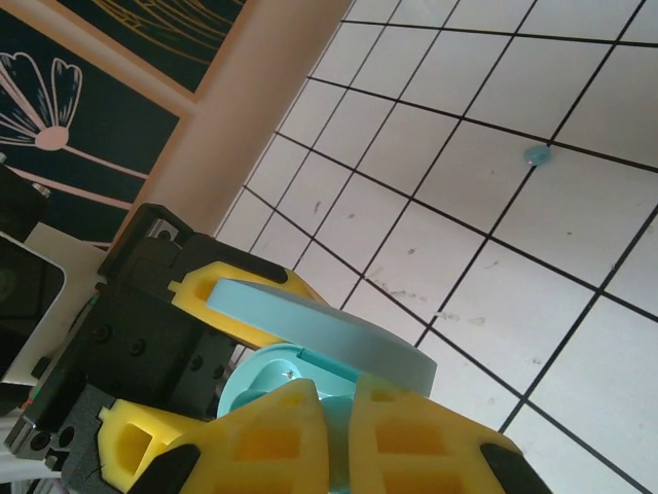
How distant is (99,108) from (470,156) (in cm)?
50.3

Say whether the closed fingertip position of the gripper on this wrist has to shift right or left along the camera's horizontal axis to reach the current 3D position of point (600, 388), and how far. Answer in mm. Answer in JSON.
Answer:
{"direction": "right", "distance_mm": 191}

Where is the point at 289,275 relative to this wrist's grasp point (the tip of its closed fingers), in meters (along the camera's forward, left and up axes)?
(0.041, 0.015, 0.027)

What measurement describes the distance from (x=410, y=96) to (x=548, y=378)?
344 mm

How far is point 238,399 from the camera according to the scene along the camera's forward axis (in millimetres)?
117

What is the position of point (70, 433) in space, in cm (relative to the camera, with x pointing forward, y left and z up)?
(12.6, 8.1, -5.7)

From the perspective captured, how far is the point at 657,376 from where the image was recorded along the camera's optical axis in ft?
0.879

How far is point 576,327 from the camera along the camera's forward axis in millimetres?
307

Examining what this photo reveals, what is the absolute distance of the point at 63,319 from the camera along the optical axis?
13.9 centimetres

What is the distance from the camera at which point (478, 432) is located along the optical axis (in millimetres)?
65

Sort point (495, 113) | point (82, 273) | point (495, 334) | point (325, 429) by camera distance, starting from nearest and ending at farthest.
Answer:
point (325, 429) < point (82, 273) < point (495, 334) < point (495, 113)

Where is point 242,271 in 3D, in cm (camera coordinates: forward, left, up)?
(13.4, 2.9, -0.7)

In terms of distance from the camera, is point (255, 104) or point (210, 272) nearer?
point (210, 272)

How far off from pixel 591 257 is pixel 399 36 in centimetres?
38.1

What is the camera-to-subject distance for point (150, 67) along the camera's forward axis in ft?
1.912

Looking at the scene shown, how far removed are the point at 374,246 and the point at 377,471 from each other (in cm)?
40.1

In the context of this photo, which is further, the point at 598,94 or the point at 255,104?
the point at 255,104

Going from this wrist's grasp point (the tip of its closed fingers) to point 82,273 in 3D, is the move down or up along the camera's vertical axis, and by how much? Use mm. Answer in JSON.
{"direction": "up", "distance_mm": 27}

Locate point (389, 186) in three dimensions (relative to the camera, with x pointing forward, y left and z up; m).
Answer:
(0.467, -0.069, 0.074)

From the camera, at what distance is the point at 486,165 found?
15.60 inches

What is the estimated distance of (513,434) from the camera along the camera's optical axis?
310mm

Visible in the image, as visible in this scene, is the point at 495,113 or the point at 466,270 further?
the point at 495,113

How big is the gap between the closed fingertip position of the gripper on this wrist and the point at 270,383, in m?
0.029

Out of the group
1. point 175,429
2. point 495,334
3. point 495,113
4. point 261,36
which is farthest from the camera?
point 261,36

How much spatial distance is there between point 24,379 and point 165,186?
1.886ft

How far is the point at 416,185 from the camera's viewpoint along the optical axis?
44.2 centimetres

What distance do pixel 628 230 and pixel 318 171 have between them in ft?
1.181
